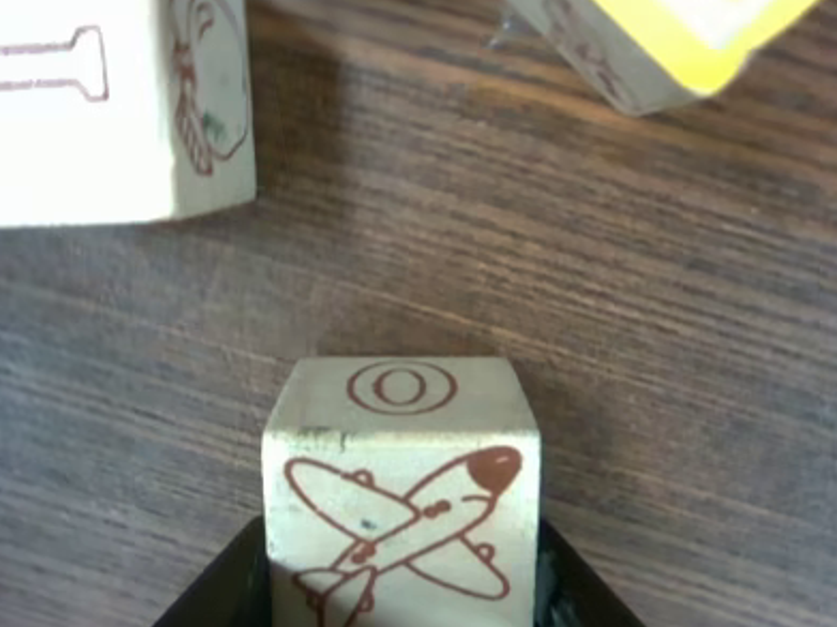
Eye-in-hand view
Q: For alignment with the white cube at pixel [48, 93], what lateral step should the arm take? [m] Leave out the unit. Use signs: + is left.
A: 0.036
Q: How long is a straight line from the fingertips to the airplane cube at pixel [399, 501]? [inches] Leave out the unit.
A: 0.8
